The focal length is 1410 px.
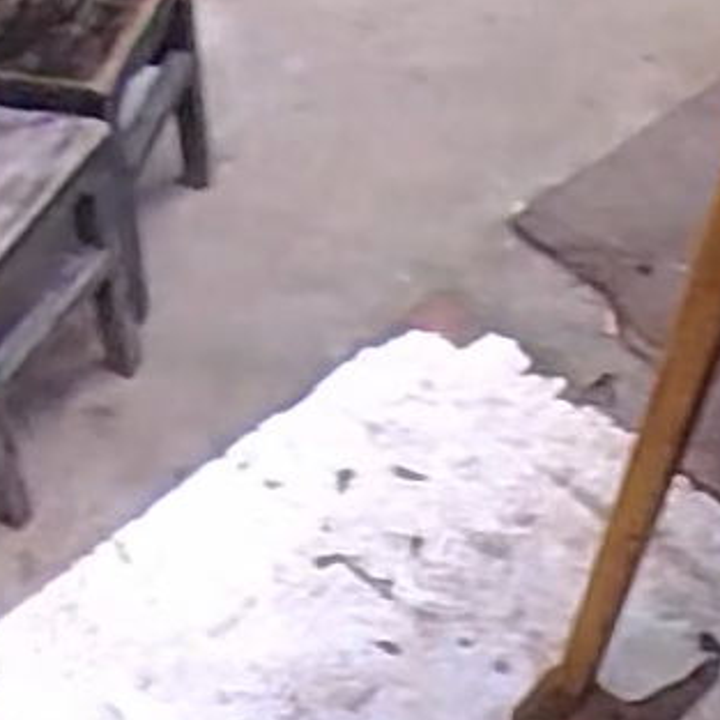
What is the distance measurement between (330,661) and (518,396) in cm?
41.7

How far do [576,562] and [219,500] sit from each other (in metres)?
0.399

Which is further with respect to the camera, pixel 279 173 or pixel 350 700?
pixel 279 173

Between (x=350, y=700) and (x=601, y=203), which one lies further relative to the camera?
(x=601, y=203)

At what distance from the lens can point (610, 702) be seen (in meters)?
1.425

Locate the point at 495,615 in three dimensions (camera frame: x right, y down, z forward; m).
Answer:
(0.143, 0.269, 1.487)

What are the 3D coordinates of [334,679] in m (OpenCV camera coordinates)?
(-0.025, 0.327, 1.426)

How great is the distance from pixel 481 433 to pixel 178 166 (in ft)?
1.871

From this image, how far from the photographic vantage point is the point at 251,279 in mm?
1864

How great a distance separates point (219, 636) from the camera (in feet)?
4.747

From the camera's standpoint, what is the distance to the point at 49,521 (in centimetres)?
156.1

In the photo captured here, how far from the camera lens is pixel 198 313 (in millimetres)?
1871

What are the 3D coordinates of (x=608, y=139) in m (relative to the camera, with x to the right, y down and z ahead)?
(0.348, -0.309, 2.079)

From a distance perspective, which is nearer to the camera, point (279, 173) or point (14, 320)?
point (14, 320)

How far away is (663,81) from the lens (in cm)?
213.0

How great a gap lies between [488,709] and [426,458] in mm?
324

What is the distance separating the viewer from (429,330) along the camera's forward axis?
1.759 meters

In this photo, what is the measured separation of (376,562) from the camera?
60.08 inches

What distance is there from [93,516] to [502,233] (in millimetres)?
670

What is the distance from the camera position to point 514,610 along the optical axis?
149.3cm

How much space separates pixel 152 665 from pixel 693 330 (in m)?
0.704
